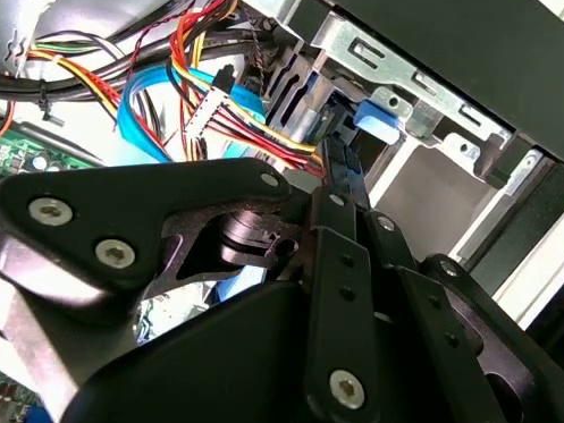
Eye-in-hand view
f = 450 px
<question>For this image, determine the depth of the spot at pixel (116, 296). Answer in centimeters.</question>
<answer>The spot at pixel (116, 296) sits about 6.9 cm away.</answer>
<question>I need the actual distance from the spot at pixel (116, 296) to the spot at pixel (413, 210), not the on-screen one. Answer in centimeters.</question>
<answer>Roughly 21.1 cm.</answer>
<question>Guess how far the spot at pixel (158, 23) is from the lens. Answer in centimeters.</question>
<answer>That's 26.8 cm.</answer>
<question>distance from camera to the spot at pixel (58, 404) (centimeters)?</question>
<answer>Around 6.6 cm.</answer>
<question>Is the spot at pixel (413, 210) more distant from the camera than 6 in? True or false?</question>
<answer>True.</answer>
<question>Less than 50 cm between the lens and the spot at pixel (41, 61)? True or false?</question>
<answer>True.</answer>
